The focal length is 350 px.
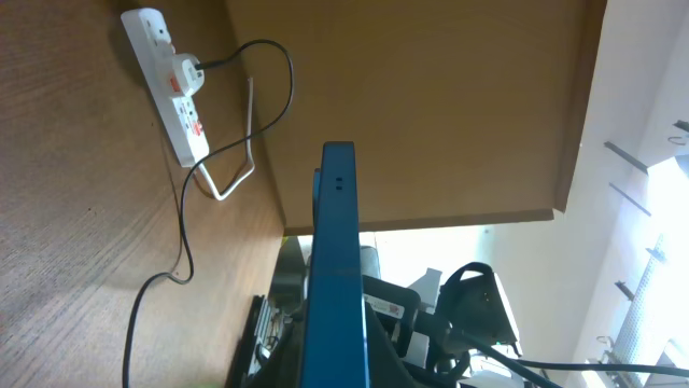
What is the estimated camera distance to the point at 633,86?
7.412ft

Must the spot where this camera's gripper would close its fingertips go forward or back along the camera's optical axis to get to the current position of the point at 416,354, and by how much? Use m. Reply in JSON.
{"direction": "forward", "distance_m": 0.126}

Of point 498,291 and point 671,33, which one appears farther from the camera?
point 671,33

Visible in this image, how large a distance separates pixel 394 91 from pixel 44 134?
0.675 meters

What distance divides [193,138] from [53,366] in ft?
1.020

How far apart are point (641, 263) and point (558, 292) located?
2.327ft

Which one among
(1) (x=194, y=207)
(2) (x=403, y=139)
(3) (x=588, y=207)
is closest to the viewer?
(1) (x=194, y=207)

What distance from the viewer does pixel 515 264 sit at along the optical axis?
297.4 cm

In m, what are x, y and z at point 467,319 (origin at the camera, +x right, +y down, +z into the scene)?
(0.098, 0.100, 0.279)

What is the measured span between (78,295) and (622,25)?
9.403 feet

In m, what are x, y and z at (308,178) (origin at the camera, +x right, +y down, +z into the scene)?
(-0.101, -0.045, 0.967)

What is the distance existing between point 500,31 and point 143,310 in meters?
0.822

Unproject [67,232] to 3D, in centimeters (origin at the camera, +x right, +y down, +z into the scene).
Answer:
(-24.6, 3.3, 30.6)

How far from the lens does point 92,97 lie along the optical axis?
13.86 inches

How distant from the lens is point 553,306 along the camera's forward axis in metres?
3.147

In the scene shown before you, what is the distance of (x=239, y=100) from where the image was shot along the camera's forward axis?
774mm

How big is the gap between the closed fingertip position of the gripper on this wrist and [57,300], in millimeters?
313

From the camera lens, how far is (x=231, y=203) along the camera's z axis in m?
0.671

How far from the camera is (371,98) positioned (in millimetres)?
839

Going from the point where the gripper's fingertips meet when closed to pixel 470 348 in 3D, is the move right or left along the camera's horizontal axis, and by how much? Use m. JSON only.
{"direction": "right", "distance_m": 0.101}

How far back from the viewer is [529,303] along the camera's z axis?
3152mm

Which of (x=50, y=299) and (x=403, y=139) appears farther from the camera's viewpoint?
(x=403, y=139)

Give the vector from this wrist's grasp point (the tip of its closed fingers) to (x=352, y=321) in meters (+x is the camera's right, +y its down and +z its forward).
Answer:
(0.003, -0.007, -0.022)

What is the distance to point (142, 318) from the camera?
0.389 m

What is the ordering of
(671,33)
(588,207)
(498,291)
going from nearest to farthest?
1. (498,291)
2. (671,33)
3. (588,207)

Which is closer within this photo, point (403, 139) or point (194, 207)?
point (194, 207)

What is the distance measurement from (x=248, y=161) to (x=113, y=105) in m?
0.404
